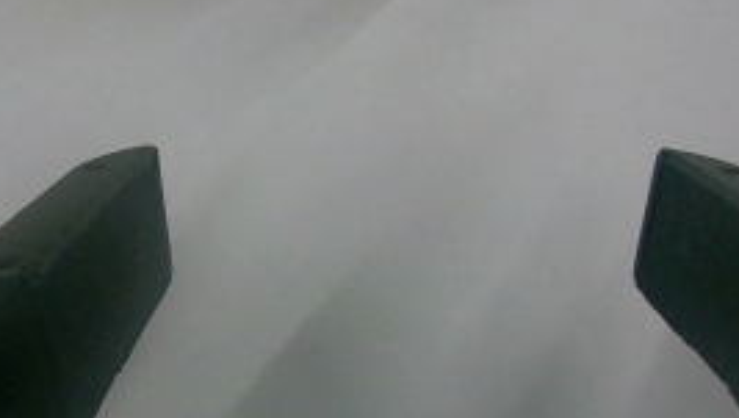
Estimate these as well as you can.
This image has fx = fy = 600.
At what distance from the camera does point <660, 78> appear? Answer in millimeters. about 159mm
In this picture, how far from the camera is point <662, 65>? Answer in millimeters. about 162mm
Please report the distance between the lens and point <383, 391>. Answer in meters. about 0.119m
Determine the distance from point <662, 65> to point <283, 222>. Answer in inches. about 4.4in
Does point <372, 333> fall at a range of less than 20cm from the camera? yep
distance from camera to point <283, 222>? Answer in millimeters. about 140mm
